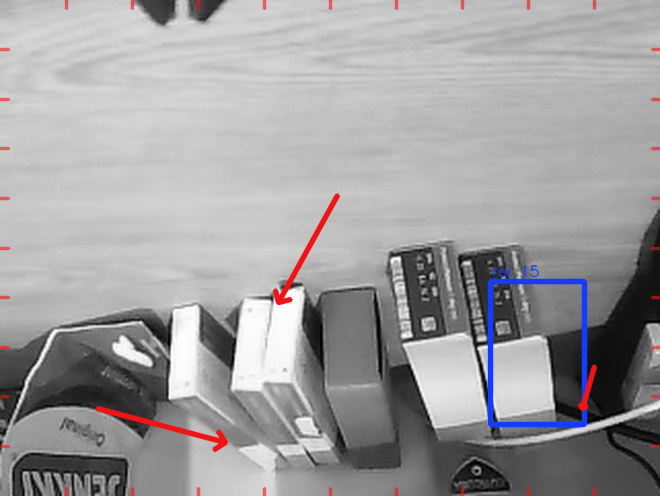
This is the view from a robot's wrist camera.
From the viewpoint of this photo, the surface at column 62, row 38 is 0.308 m away.
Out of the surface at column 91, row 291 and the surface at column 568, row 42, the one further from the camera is the surface at column 91, row 291.
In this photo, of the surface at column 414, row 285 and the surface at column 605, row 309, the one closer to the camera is the surface at column 414, row 285.
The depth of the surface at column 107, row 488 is 0.560 m.
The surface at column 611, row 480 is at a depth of 0.593 m.
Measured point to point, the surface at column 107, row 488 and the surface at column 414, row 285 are 0.241 m apart.
